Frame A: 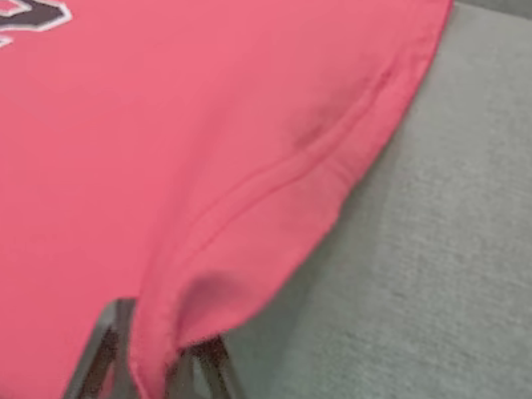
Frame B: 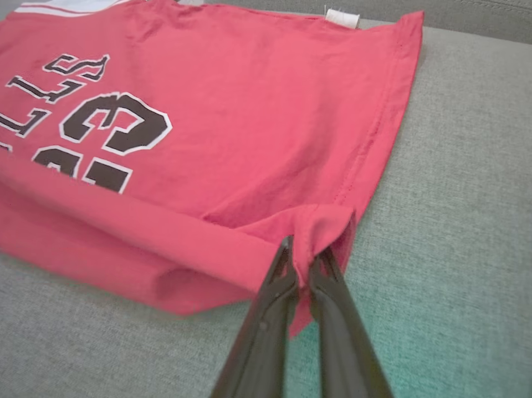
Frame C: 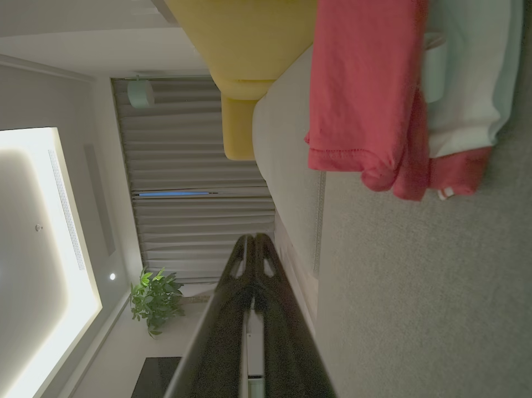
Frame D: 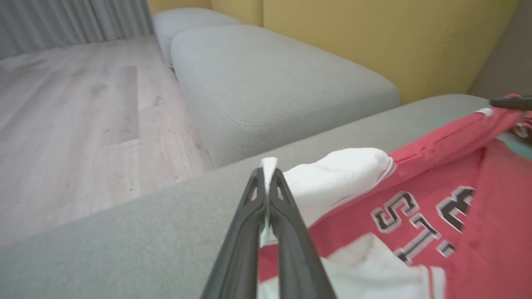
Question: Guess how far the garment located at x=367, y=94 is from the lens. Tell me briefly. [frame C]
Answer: The garment located at x=367, y=94 sits about 174 mm away.

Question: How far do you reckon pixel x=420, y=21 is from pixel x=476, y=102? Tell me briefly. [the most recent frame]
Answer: 270 mm

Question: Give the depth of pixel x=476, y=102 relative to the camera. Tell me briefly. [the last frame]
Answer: About 464 mm from the camera.

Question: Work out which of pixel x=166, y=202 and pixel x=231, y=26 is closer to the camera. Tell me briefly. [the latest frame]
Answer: Pixel x=166, y=202 sits closer.

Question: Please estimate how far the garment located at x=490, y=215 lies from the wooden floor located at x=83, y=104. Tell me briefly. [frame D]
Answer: About 1736 mm, straight-line.

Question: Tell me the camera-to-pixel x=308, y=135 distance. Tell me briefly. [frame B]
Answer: It's about 159 mm away.

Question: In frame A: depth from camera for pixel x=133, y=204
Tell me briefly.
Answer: Somewhere near 177 mm.

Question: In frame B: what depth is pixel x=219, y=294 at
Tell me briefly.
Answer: I'd estimate 127 mm.

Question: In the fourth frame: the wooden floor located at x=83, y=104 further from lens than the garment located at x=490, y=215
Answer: Yes.

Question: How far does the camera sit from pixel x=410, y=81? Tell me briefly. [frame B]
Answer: I'd estimate 176 mm.

